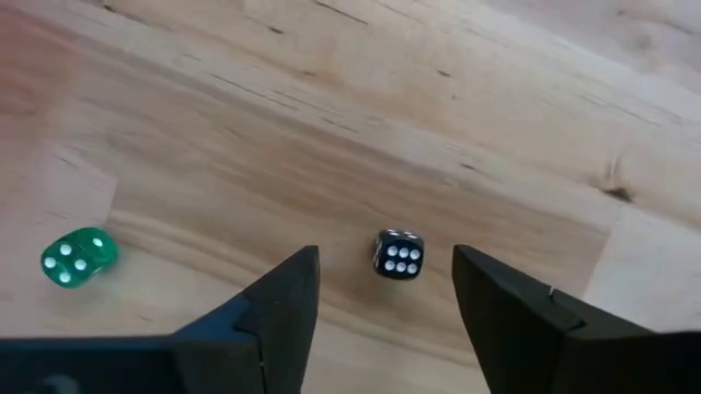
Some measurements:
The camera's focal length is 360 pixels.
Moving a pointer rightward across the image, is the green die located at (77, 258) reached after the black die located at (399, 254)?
No
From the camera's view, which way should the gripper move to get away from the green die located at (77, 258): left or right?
Right
